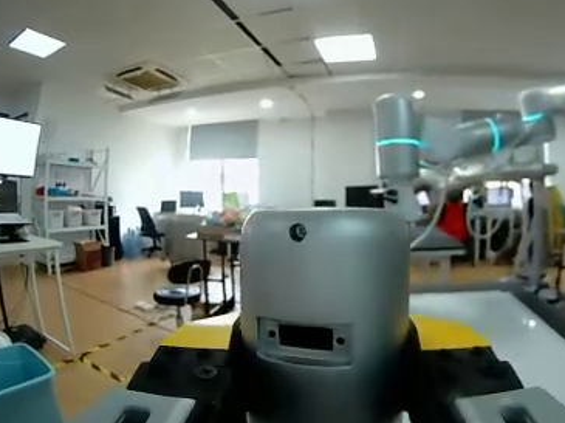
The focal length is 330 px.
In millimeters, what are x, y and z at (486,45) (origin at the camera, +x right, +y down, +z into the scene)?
(2158, -1762, 2685)

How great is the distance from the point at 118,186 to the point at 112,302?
2.87m

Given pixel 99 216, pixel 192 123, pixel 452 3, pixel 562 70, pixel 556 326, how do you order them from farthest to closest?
pixel 192 123
pixel 99 216
pixel 562 70
pixel 452 3
pixel 556 326

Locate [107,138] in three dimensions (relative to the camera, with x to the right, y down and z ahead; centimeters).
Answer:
(-296.9, -111.6, 484.7)

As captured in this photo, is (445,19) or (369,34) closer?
(445,19)

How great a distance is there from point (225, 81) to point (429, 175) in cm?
342.0

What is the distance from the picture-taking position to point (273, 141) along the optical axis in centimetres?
540.6

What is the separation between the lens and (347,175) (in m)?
5.12

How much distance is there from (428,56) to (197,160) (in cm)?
420.6

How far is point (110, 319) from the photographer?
2.41m

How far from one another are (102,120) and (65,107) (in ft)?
2.56

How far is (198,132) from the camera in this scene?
5.75 m

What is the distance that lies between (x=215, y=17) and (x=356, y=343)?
3.13 meters

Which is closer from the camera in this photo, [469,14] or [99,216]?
[469,14]

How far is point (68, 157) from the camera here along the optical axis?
13.634 ft

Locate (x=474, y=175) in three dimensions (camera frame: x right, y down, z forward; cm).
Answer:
(100.5, -17.2, 150.9)

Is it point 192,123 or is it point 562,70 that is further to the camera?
point 192,123

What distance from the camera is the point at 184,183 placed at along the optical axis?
229.87 inches

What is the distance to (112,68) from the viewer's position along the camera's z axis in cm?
351.8

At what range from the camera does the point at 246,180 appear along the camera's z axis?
18.152 feet

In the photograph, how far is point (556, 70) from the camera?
2.82m

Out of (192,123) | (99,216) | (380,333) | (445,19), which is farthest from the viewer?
(192,123)

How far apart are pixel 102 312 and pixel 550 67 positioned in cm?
563.2
